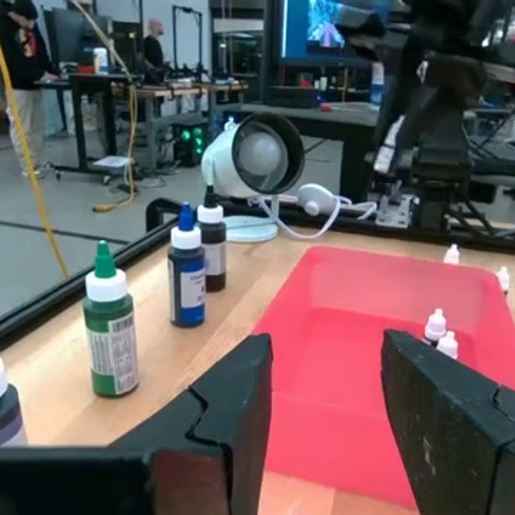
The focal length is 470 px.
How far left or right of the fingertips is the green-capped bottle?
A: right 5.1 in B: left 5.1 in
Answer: B
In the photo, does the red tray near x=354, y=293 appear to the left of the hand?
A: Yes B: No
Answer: B
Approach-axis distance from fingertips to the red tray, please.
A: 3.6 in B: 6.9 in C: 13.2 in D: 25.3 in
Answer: C
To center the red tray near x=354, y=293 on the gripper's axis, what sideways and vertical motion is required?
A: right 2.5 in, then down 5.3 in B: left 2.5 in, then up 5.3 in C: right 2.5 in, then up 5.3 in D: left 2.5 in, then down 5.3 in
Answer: A
